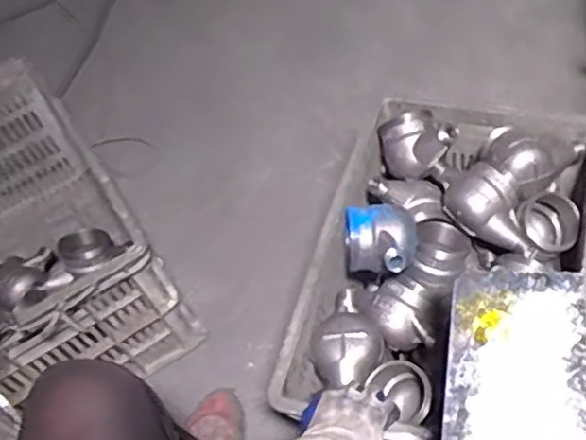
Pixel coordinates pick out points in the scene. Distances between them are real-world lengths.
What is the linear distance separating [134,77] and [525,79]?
771mm

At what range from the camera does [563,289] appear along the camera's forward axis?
1.960ft

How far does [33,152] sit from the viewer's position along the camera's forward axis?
1236 mm

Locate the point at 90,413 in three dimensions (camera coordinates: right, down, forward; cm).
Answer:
(-15.4, 14.9, 55.2)

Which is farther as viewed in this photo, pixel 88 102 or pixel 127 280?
pixel 88 102

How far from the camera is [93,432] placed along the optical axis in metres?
0.549

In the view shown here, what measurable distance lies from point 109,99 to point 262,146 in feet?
1.091

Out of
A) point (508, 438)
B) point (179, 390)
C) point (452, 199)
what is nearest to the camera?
point (508, 438)

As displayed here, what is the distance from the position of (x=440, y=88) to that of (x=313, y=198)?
0.342m

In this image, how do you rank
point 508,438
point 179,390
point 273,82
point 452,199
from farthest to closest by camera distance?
point 273,82 > point 179,390 > point 452,199 > point 508,438

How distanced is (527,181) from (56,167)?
0.830 metres

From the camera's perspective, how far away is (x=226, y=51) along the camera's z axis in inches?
57.63

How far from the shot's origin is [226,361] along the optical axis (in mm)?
1047

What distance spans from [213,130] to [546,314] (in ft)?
2.978

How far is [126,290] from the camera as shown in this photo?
0.913 m

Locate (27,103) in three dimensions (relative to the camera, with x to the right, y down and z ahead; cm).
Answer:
(-41.4, -18.3, 117.0)

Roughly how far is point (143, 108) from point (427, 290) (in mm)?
787

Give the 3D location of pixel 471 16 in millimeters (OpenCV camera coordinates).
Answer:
(372, -425, 1408)

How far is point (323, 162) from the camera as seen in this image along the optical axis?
1257 mm

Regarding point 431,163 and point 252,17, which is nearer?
point 431,163

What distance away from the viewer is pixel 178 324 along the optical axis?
1032mm

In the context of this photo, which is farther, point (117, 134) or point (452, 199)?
point (117, 134)

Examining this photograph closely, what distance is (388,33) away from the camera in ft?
4.647
